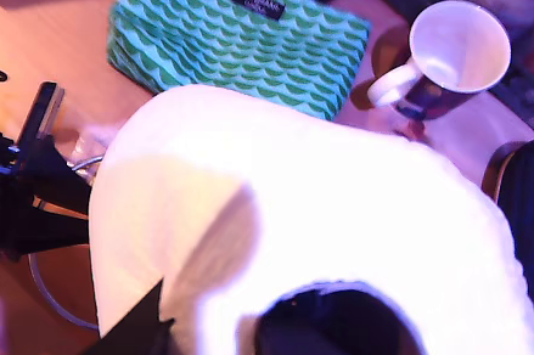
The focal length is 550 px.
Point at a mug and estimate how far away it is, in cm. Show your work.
Position in the image: (459, 43)
Edges: (410, 43), (479, 90)
Apparent span = sqrt((479 - 410)**2 + (90 - 43)**2) = 83 px
Actual span ~ 6.6 cm
Distance = focal length * actual span / apparent span = 550 * 6.6 / 83 = 43.7 cm
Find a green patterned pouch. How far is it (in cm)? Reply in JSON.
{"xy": [197, 18], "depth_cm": 52.5}
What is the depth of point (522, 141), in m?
0.522
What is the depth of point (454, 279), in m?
0.086
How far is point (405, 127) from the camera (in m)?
0.522
